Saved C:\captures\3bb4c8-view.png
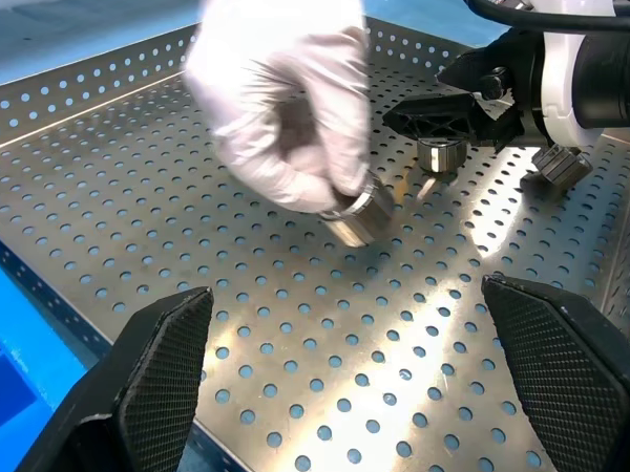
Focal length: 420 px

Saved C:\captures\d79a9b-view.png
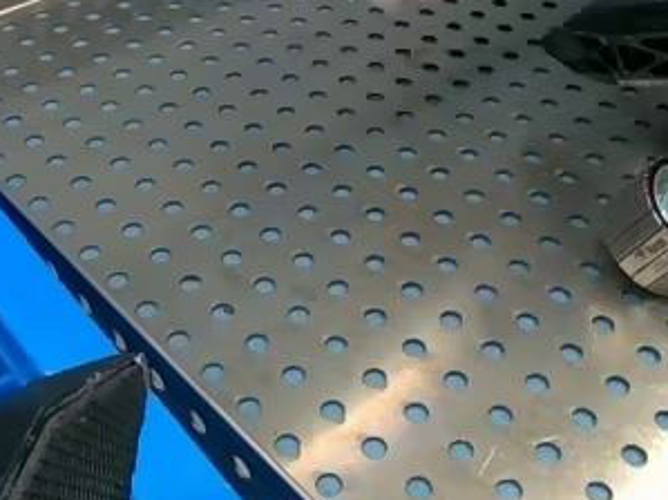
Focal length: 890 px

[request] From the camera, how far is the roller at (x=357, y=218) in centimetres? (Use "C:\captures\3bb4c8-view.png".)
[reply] Maybe 21.8 cm.
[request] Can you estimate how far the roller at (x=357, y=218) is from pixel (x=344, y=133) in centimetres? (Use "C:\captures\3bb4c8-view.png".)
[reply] Best guess: 5.5 cm.
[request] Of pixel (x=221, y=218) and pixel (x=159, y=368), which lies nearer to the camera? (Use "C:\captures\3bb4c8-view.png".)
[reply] That would be pixel (x=159, y=368).
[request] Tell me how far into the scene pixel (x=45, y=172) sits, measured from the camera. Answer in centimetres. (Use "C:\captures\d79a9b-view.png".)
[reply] It's roughly 29.0 cm from the lens.
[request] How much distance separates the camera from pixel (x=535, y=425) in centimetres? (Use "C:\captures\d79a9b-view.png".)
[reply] 22.6 cm, roughly.
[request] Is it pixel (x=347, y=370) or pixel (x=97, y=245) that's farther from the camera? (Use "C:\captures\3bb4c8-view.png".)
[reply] I think pixel (x=97, y=245).
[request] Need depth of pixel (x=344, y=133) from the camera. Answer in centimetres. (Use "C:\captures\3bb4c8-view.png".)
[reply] Depth: 17.6 cm.
